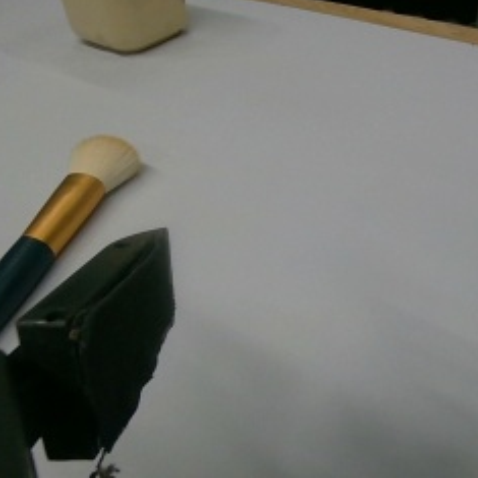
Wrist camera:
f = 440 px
Please work out how wide the gold ferrule seen at (78, 196) is. Answer in centimeters. Digits only.
2.0
Say which is nearer to the lens: the gold ferrule seen at (78, 196) or the cream square ceramic cup.
gold ferrule
Distance of the gold ferrule seen at (78, 196) relative to the cream square ceramic cup seen at (125, 21) in centimeters? Digits only.
20.6
